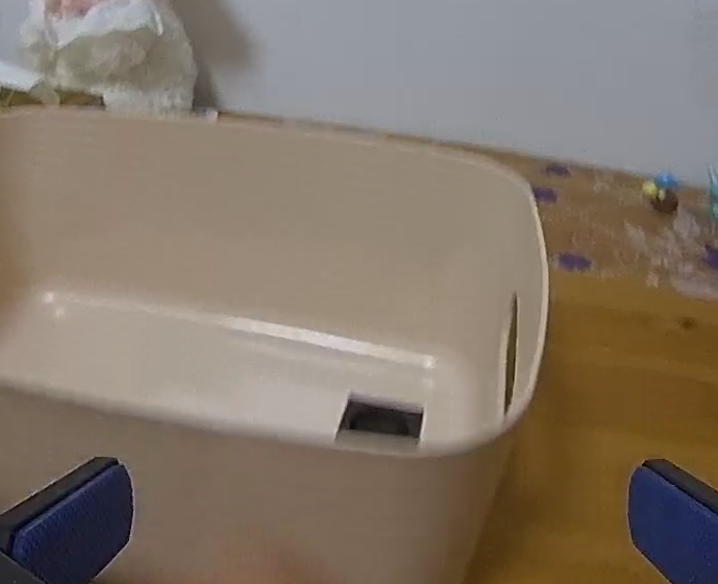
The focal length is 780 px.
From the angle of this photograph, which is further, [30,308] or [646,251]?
[646,251]

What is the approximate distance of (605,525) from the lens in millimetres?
334

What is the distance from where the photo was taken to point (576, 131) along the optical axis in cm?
67.3

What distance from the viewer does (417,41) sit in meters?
0.662

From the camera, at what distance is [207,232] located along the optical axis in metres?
0.415

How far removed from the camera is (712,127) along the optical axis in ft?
2.099

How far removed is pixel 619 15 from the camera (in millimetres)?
609

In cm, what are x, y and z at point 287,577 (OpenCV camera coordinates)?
(-2.4, 9.5, 24.7)

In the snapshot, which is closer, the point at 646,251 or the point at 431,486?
the point at 431,486

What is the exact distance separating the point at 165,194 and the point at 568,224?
0.316 meters

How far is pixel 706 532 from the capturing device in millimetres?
104

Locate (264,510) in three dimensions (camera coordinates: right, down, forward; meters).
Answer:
(-0.028, 0.064, 0.223)

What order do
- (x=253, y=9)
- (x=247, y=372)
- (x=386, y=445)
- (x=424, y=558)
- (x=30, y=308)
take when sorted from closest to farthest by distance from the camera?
(x=386, y=445)
(x=424, y=558)
(x=247, y=372)
(x=30, y=308)
(x=253, y=9)

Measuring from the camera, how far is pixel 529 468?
1.189 ft

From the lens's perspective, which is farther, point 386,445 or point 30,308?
point 30,308

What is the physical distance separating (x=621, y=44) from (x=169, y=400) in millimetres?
480

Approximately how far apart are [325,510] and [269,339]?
0.214 metres

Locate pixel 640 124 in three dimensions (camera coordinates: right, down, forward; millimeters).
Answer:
(251, -150, 655)

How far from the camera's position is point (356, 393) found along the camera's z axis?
0.396m

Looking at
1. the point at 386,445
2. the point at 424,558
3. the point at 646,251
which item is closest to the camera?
the point at 386,445

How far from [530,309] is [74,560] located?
20.4 cm

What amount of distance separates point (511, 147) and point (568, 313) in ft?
0.854

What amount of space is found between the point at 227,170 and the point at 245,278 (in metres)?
0.062
